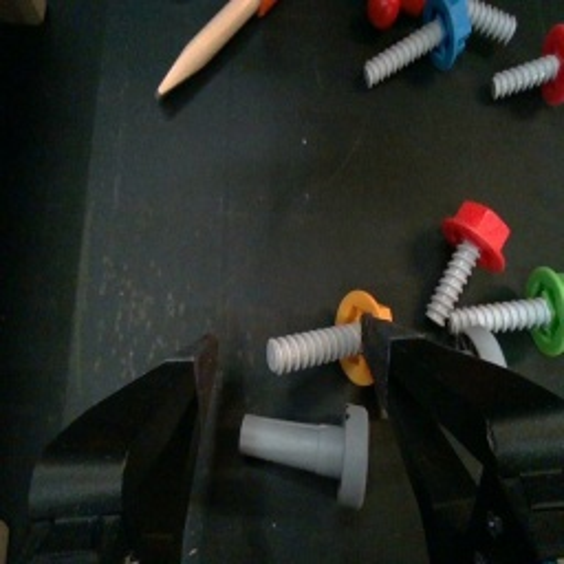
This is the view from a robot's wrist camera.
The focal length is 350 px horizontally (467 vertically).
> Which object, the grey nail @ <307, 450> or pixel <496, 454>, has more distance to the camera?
Farther: the grey nail @ <307, 450>
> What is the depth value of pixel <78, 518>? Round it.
Close to 7 centimetres.
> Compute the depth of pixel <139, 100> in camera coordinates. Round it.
Close to 21 centimetres.
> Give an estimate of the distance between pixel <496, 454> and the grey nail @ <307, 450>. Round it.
Looks like 10 centimetres.
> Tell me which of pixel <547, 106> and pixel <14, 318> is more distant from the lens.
Pixel <547, 106> is further away.
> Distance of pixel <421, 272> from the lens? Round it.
20 centimetres.
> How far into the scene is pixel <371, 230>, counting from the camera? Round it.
20 centimetres, roughly.
